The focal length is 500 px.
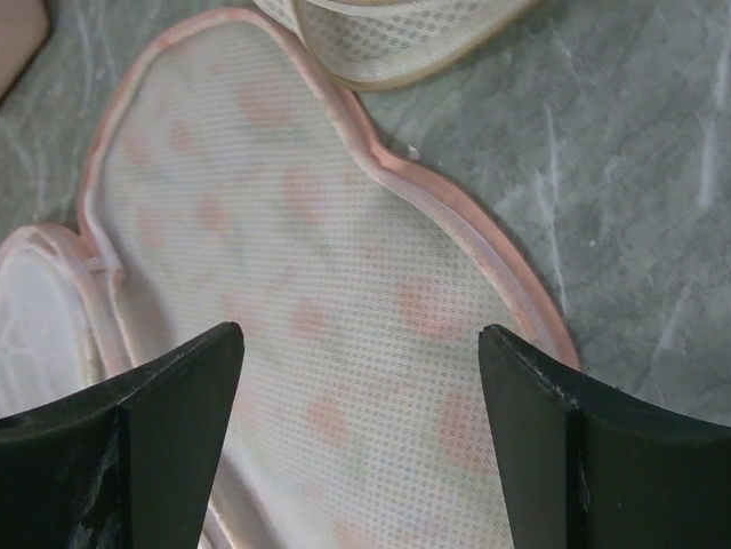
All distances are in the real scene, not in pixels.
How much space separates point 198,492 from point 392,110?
148 mm

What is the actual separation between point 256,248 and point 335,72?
8.8 cm

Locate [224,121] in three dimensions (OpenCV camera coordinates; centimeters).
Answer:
(-6.9, -7.5, 24.5)

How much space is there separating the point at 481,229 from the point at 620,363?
0.208 feet

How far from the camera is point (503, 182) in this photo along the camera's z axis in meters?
0.172

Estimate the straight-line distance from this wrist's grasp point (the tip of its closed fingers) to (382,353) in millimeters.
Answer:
52

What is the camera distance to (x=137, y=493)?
0.283ft

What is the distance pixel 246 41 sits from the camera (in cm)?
23.5

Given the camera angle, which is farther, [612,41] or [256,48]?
[256,48]

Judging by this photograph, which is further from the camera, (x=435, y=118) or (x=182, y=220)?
(x=182, y=220)

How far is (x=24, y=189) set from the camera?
1.186 feet

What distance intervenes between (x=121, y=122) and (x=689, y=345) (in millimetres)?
303

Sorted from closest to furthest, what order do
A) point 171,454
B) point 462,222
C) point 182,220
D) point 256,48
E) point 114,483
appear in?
point 114,483, point 171,454, point 462,222, point 256,48, point 182,220

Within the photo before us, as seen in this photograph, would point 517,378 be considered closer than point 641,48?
Yes

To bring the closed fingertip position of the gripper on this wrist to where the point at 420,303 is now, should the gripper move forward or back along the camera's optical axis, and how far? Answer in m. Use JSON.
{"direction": "forward", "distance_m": 0.041}

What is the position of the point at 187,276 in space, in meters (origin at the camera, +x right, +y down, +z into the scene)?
(-0.094, 0.001, 0.265)

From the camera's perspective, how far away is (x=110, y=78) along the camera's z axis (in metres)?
0.297

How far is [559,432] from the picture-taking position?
82 millimetres

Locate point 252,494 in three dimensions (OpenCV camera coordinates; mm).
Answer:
(-55, 108, 244)

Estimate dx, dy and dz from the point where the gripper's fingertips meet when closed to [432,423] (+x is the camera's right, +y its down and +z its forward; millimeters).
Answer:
(27, 38, 38)

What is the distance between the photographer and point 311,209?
218mm

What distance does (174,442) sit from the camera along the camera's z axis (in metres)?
0.101

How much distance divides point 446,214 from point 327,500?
5.17 inches

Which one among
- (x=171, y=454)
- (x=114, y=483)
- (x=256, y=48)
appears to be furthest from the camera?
(x=256, y=48)

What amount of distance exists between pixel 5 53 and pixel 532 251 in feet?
1.160

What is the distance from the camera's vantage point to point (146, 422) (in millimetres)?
90

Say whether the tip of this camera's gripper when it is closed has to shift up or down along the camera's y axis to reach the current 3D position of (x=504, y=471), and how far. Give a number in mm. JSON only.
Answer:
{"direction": "down", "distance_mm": 30}
